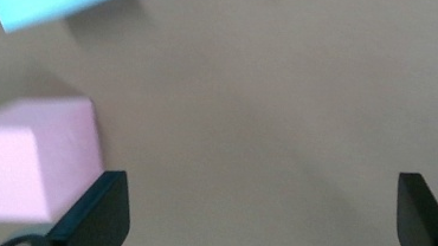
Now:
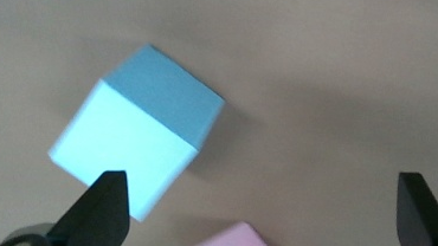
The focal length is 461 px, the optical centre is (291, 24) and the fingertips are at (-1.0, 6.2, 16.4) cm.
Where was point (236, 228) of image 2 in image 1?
[79, 101]
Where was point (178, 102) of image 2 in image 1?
out of view
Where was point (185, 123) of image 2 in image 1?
out of view
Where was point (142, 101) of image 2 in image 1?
out of view
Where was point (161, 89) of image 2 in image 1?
out of view
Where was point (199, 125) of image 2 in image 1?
out of view
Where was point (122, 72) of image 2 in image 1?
out of view
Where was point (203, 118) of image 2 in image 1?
out of view
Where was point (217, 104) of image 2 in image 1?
out of view
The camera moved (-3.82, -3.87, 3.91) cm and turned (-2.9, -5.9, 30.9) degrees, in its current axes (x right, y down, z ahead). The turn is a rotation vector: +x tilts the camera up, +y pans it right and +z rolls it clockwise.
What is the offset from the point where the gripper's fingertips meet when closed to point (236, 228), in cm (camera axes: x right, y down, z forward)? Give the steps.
Same point in image 1: (79, 101)
Lens distortion: small
With the camera's turn undone = (79, 101) rotated by (2.9, 5.9, -30.9) degrees = (193, 157)
Shift in y = 157 - 228 = -71 px
Pixels from centre = 157 - 24 = 133 px
Depth = (focal length × move down - pixels from centre × move ahead) / shift = (461 × (-3.87) - 133 × 3.91) / (-71) = (-1784.07 - 520.03) / (-71) = -2304.1 / (-71) = 32.5 cm
Right of the camera ≈ -3.9 cm
Down from the camera ≈ 14.5 cm
Offset = (right, down, depth) - fingertips = (-3.9, 14.5, 32.5) - (-1.0, 6.2, 16.4) = (-2.9, 8.3, 16.1) cm
If I closed now, would that point be between the fingertips? no
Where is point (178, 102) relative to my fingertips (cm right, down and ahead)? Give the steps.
Same point in image 1: out of view, so can't triangulate
Depth by eye ≈ 25.8 cm
Right of the camera = (x - centre x) × depth / focal length = (178 - 291) × 25.8 / 461 = -6.3 cm
Down from the camera = (y - centre y) × depth / focal length = (102 - 24) × 25.8 / 461 = 4.4 cm
Offset = (right, down, depth) - fingertips = (-6.3, 4.4, 25.8) - (-1.0, 6.2, 16.4) = (-5.3, -1.8, 9.4) cm
If I closed now, would that point be between the fingertips? no
